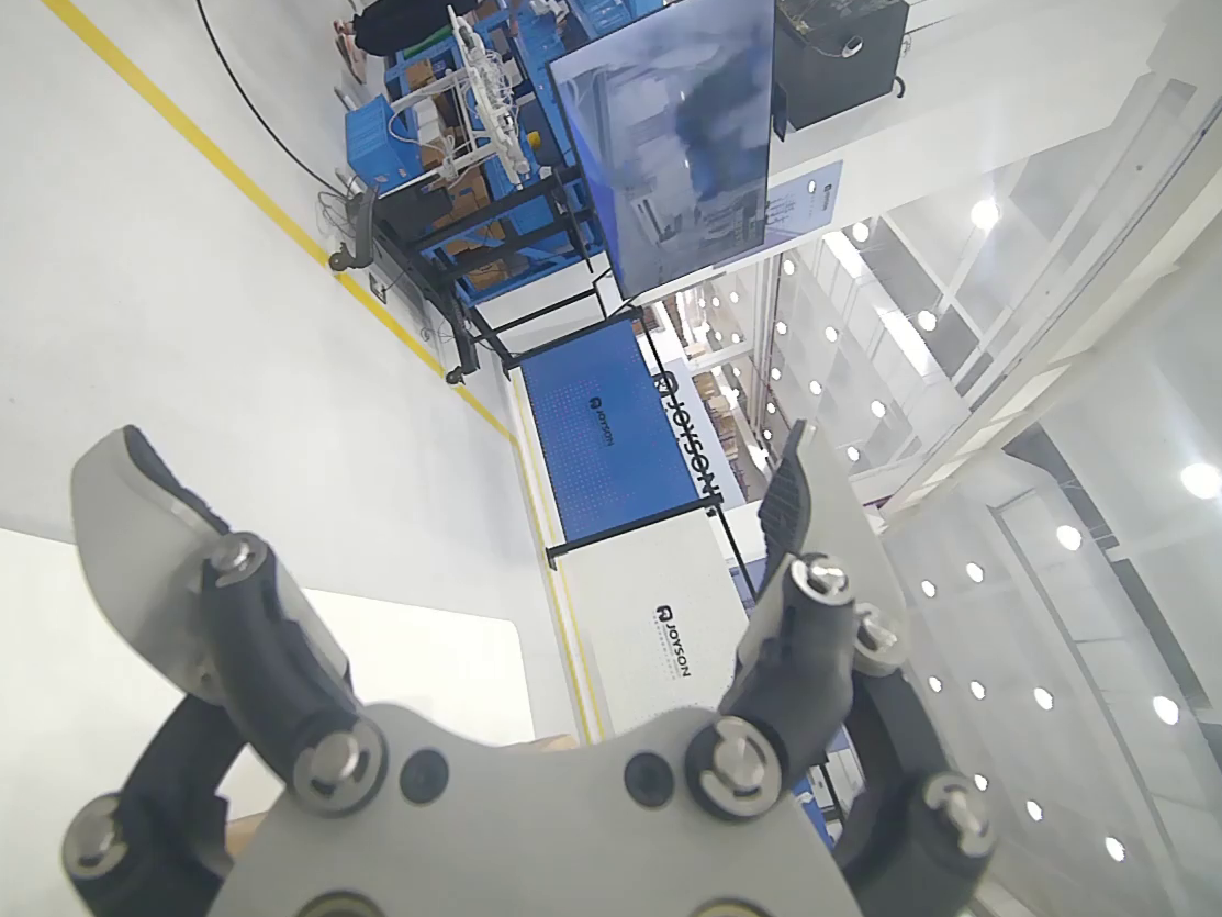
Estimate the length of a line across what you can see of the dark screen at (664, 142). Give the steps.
Physical span ≈ 79.6 cm
Edges: (583, 168), (770, 109)
Apparent span = √((770 - 583)² + (168 - 109)²) = 196 px
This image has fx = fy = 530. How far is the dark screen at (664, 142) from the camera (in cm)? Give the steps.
Distance = focal length · physical span / apparent span = 530 · 79.6 / 196 = 215.2 cm
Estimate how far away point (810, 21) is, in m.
2.774
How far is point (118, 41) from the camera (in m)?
1.287
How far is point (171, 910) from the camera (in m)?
0.058
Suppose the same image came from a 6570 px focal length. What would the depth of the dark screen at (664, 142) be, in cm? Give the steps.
Distance = focal length · physical span / apparent span = 6570 · 79.6 / 196 = 2668.2 cm
